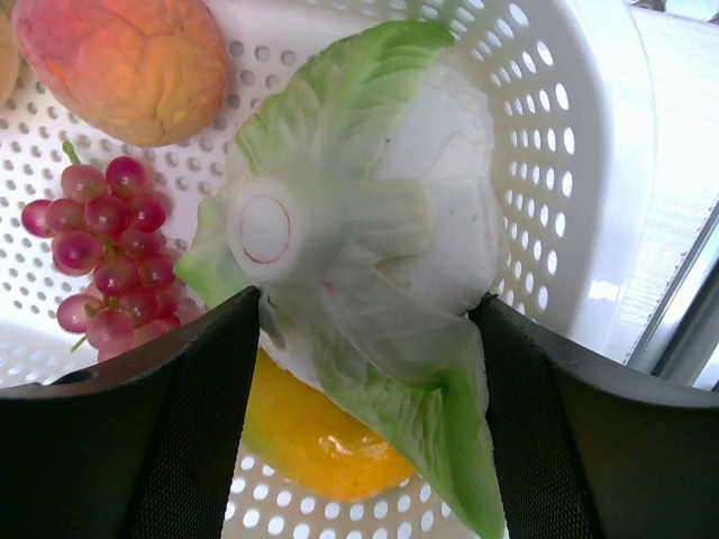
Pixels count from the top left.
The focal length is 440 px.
(1) Estimate the distance that separates pixel [110, 469] and the yellow fruit at [315, 431]. In mm, please.
Solution: 121 mm.
(2) distance camera the yellow fruit at [315, 431]
In mm, please.
Solution: 175 mm.
(3) Give me the depth of pixel [464, 177]. In mm, please.
Solution: 128 mm.
(4) Pixel [417, 317] — depth? In mm, please.
Solution: 122 mm.
(5) How far away from the viewer does pixel [524, 249] sit? In mm, please.
Solution: 154 mm.
(6) If I'm looking through this camera, how far away is pixel [164, 316]? In mm, please.
Solution: 214 mm.
(7) As seen in the photo, which lies farther from the camera: pixel [547, 491] or pixel [674, 51]?
Solution: Pixel [674, 51].
